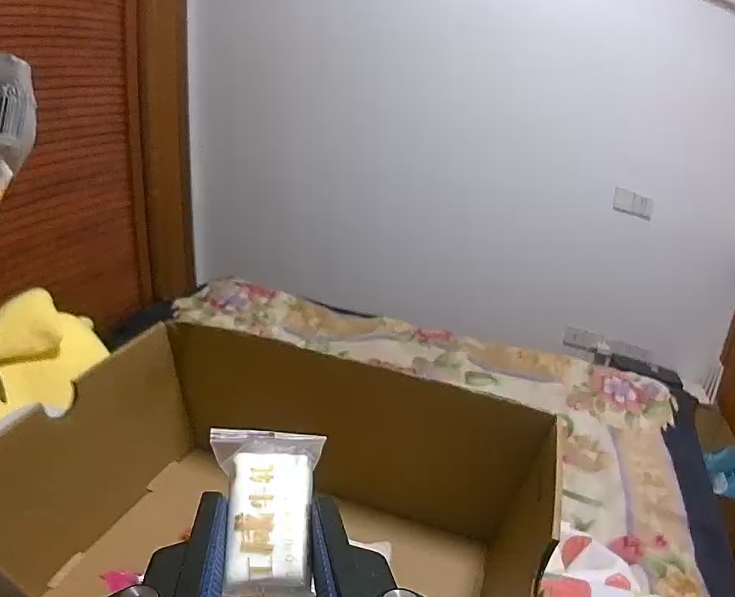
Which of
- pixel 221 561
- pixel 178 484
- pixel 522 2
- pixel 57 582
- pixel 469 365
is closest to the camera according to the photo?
pixel 221 561

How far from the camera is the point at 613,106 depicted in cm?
157.3

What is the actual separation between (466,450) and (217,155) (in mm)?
2095

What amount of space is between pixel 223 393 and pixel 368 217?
67.45 inches

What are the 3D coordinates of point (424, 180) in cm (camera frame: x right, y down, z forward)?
(24.0, -47.6, 190.4)

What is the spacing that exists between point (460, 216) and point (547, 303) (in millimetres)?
498

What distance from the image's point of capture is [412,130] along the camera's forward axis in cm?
184.3

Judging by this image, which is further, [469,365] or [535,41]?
[535,41]

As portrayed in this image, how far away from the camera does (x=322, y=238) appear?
83.32 inches

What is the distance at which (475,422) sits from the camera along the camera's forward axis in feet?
0.998

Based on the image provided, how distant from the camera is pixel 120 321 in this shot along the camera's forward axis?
44.60 inches

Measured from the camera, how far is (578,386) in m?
1.128

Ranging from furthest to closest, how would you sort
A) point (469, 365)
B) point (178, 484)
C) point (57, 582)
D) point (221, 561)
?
point (469, 365)
point (178, 484)
point (57, 582)
point (221, 561)

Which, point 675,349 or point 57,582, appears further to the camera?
point 675,349

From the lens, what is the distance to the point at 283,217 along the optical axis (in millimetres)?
2134

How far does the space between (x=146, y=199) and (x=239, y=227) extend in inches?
41.19

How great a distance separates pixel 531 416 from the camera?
0.948 ft

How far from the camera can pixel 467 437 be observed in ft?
1.012

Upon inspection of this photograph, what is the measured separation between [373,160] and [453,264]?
0.529 m

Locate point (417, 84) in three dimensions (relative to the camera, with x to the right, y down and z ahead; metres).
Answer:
(0.228, -0.841, 1.771)

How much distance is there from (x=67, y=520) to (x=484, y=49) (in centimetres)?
190.7

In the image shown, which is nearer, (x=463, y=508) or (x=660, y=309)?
(x=463, y=508)

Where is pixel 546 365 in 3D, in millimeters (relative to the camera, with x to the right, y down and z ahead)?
(474, 157, 1198)
